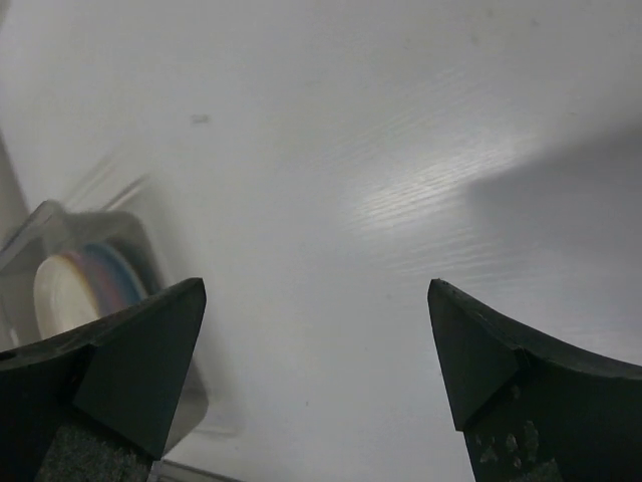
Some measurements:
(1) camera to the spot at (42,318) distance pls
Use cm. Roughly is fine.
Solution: 54 centimetres
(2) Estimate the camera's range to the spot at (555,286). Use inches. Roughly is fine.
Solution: 8 inches
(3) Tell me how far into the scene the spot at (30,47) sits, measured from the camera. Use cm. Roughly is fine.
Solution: 54 centimetres
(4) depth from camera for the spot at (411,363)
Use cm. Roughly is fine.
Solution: 28 centimetres
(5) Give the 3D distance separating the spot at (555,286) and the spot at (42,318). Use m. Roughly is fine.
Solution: 0.62 metres
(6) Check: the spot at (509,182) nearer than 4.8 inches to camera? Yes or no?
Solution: no
